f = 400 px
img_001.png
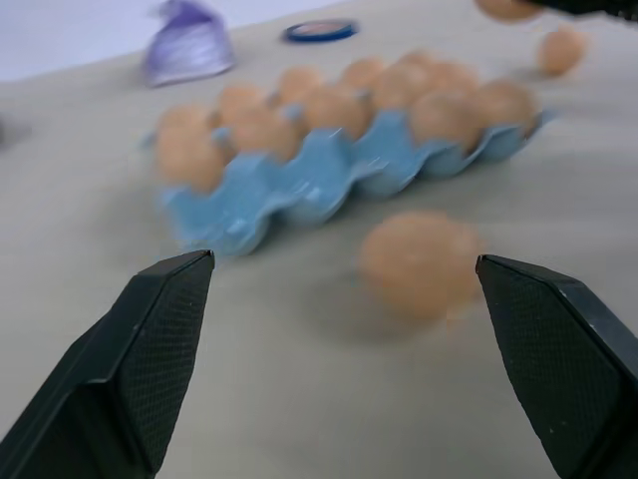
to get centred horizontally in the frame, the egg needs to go left.
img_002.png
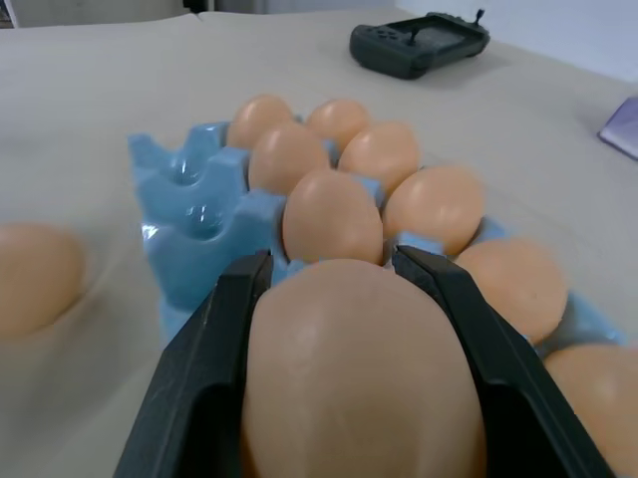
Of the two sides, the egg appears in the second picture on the right.
